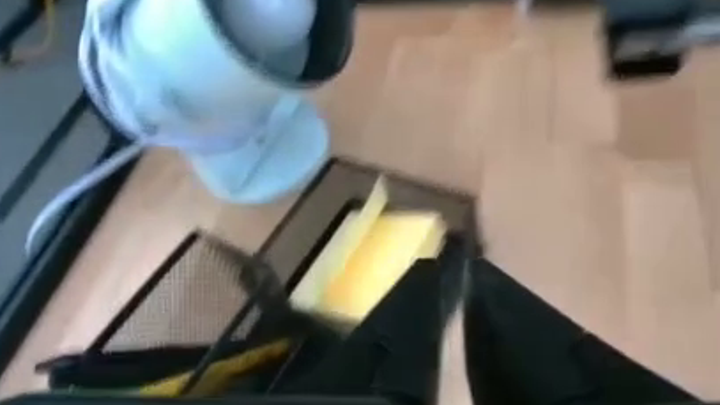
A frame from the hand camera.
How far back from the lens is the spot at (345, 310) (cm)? Looks like 31.2 centimeters.
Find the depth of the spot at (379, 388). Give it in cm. 6.0 centimeters from the camera.
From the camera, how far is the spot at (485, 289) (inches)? I'd estimate 3.5 inches.
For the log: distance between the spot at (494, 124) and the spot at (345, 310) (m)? Around 0.199 meters.
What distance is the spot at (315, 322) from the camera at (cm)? 30.8 centimeters or so.
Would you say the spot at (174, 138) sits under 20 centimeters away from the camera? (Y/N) N.
